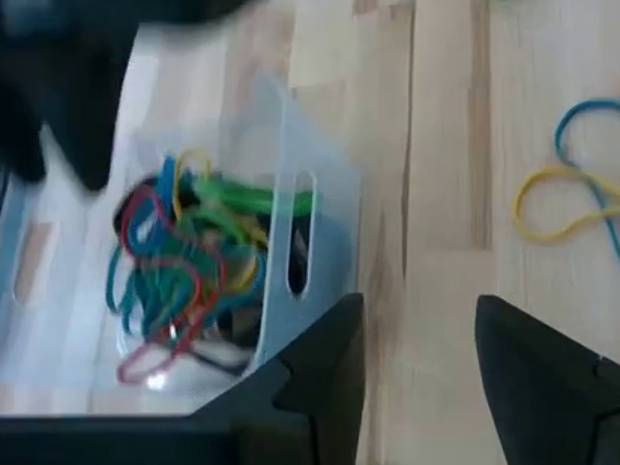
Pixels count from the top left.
Q: Can you measure point (225,132) to point (461,53)? (Unit: cm) Number only.
A: 16.5
Q: does point (580,351) sit further than 10 cm away from the lens
A: No
Q: What's the range from the camera to point (225,132)? (Unit: cm) Number only.
A: 34.1
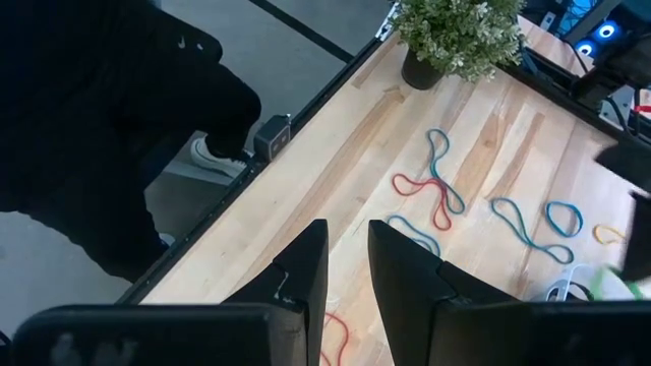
Q: Can you measure point (269,277) to point (488,183)? (Unit: cm) Number only.
A: 52.5
Q: does point (69,279) sit further than 50 cm away from the lens
A: Yes
Q: What's the range from the camera to point (488,183)? (Unit: cm) Number only.
A: 51.6
